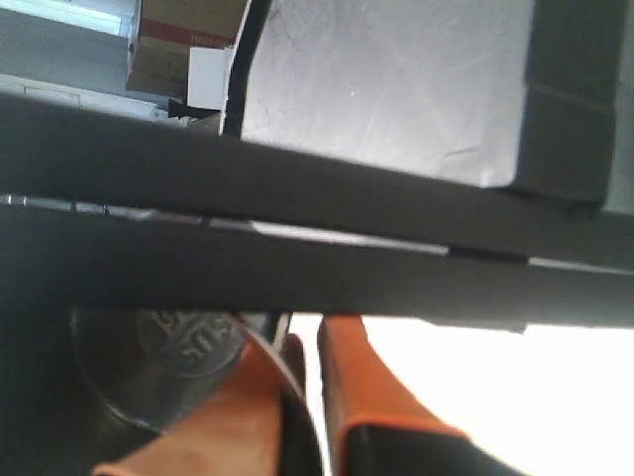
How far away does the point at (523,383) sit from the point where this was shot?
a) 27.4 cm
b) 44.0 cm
a)
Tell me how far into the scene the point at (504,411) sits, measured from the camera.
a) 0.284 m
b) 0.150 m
a)
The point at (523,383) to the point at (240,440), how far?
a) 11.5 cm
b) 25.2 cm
b)
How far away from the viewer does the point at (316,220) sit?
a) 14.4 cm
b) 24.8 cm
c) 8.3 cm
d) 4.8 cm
c)
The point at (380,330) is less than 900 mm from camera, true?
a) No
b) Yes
b)
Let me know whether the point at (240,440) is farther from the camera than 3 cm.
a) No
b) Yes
b)
